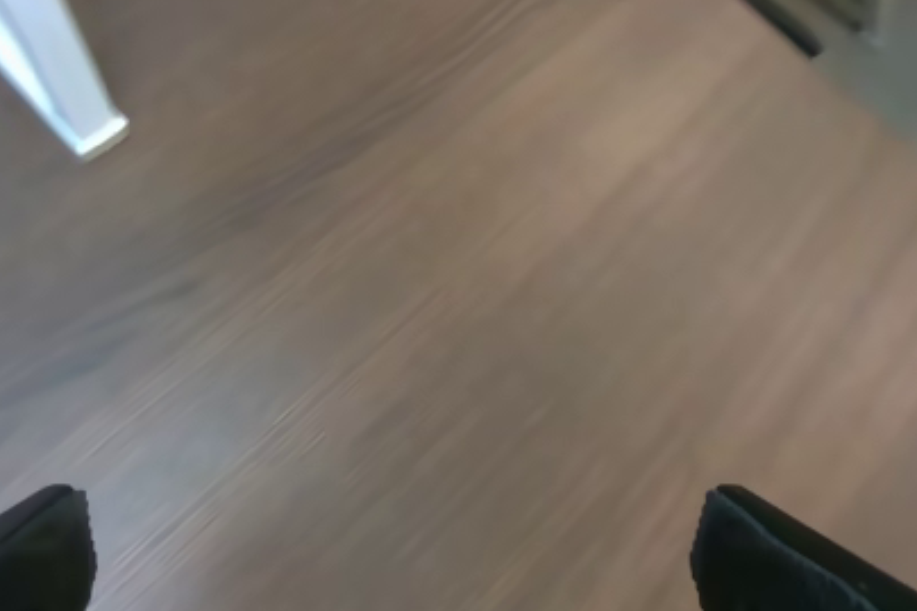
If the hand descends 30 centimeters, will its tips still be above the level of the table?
No.
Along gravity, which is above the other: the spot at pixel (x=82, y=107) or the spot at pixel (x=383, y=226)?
The spot at pixel (x=82, y=107).
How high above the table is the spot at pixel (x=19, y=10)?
~8.6 centimeters.
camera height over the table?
~33.0 centimeters.
